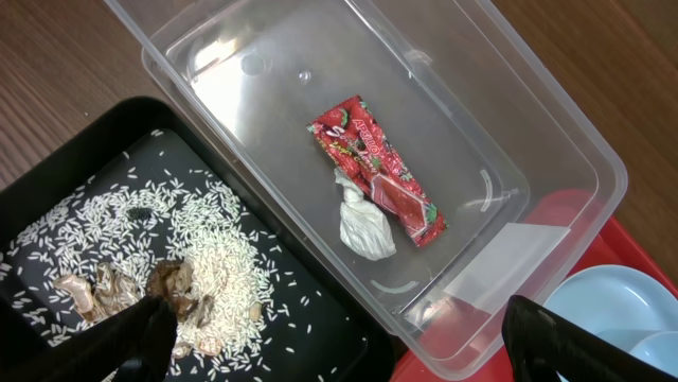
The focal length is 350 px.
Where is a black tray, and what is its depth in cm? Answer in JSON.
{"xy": [346, 344], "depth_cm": 27.7}
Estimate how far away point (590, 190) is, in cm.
23.5
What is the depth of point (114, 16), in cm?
27.9
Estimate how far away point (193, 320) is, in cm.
25.2
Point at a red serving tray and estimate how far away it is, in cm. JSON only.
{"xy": [616, 248], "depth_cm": 32.8}
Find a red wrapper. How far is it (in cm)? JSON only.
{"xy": [346, 131], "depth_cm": 28.0}
